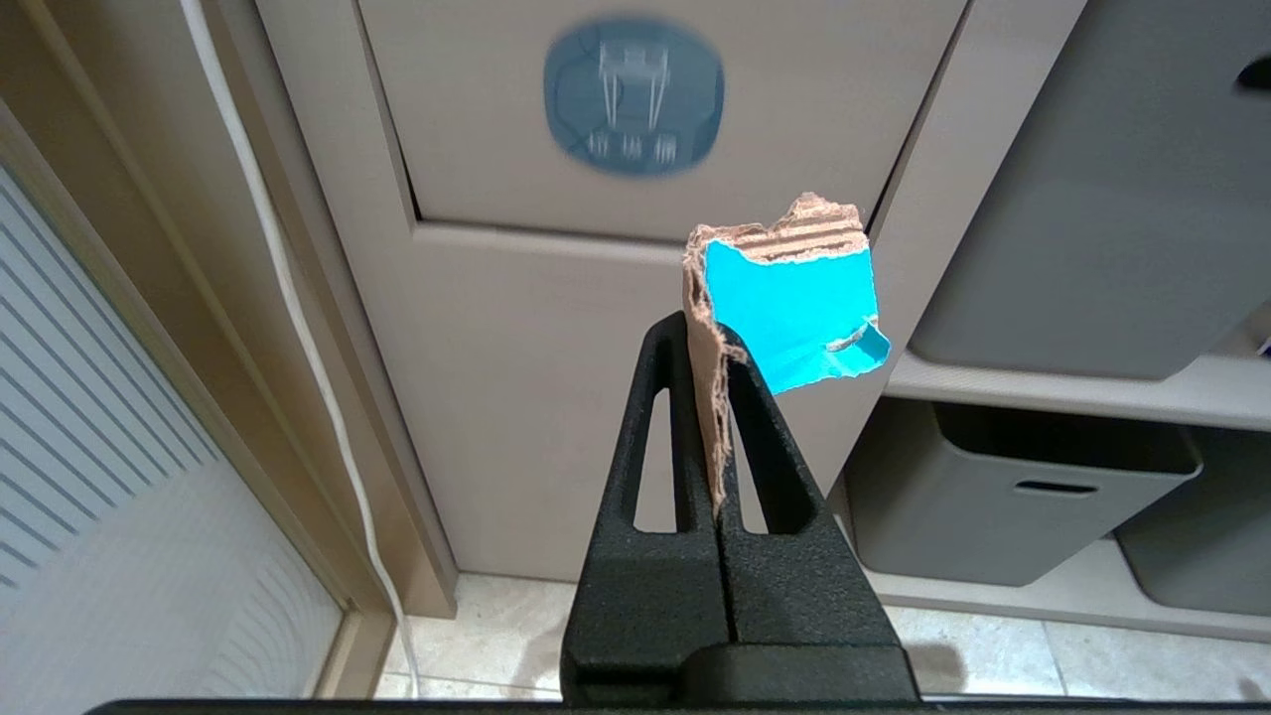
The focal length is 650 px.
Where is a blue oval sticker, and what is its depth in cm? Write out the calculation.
Position in the image: (633, 96)
Edges: (543, 95), (724, 95)
Size in the image = 724 − 543 = 181 px
True size ≈ 10.0 cm
Depth = focal length × true size ÷ size in the image = 650 × 10.0 ÷ 181 = 35.9 cm
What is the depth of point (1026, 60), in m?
0.316
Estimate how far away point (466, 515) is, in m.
0.742
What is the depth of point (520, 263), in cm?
44.4
